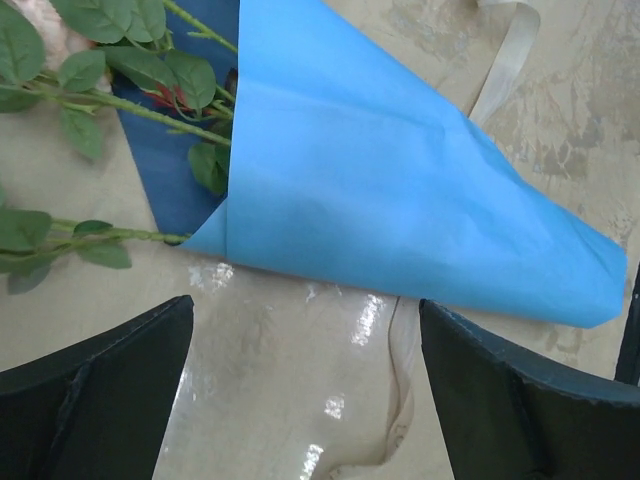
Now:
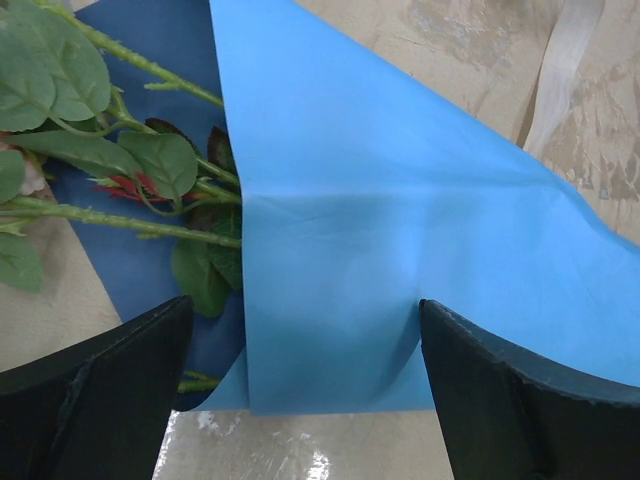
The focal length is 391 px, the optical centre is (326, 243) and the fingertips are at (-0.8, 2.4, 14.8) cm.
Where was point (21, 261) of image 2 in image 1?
[88, 135]
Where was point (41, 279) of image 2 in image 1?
[98, 153]
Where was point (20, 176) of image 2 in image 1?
[100, 72]
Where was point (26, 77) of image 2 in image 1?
[115, 8]
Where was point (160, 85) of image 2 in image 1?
[198, 34]
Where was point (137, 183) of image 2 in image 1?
[173, 94]
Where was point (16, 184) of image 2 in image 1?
[95, 77]
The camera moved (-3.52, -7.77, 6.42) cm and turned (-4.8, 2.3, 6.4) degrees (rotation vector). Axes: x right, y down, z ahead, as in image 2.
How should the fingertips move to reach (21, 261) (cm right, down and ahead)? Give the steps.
Match in image 1: (88, 135)
Lens distortion: small
With the camera's turn undone = (88, 135) rotated by (4.8, -2.3, -6.4) degrees = (47, 125)
Parallax in y = 125 - 261 = -136 px
Pixels from centre = 125 - 243 = -118 px
Depth = (focal length * move down - pixels from centre * move ahead) / parallax = (391 * (-7.77) - (-118) * 6.42) / (-136) = (-3038.07 - (-757.56)) / (-136) = -2280.51 / (-136) = 16.8 cm
Right of the camera ~ -13.3 cm
Down from the camera ~ 0.8 cm
From the fingertips = (right, down, depth) - fingertips = (-13.3, 0.8, 16.8) - (-0.8, 2.4, 14.8) = (-12.5, -1.6, 2.0) cm
Between the fingers? no
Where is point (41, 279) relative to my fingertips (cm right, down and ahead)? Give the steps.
Match in image 1: (98, 153)
Lens distortion: small
With the camera's turn undone = (98, 153) rotated by (4.8, -2.3, -6.4) degrees = (60, 143)
Parallax in y = 143 - 279 = -136 px
Pixels from centre = 143 - 243 = -100 px
Depth = (focal length * move down - pixels from centre * move ahead) / parallax = (391 * (-7.77) - (-100) * 6.42) / (-136) = (-3038.07 - (-642)) / (-136) = -2396.07 / (-136) = 17.6 cm
Right of the camera ~ -13.0 cm
Down from the camera ~ 1.7 cm
From the fingertips = (right, down, depth) - fingertips = (-13.0, 1.7, 17.6) - (-0.8, 2.4, 14.8) = (-12.2, -0.7, 2.8) cm
Between the fingers? no
